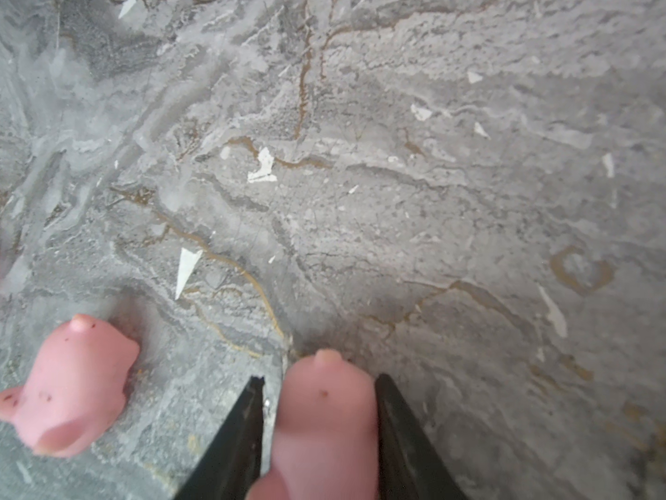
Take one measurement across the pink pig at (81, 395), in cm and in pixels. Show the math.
Actual size: about 3.5 cm
Edges: (37, 354), (111, 424)
Size in the image = sqrt((111 - 37)^2 + (424 - 354)^2) = 102 px
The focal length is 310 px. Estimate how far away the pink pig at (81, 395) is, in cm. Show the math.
Depth = focal length * actual size / size in the image = 310 * 3.5 / 102 = 10.6 cm
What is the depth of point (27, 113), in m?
0.175
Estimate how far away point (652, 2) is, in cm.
9.3
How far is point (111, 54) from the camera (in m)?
0.162
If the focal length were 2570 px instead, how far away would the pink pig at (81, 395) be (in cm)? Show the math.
Depth = focal length * actual size / size in the image = 2570 * 3.5 / 102 = 88.2 cm
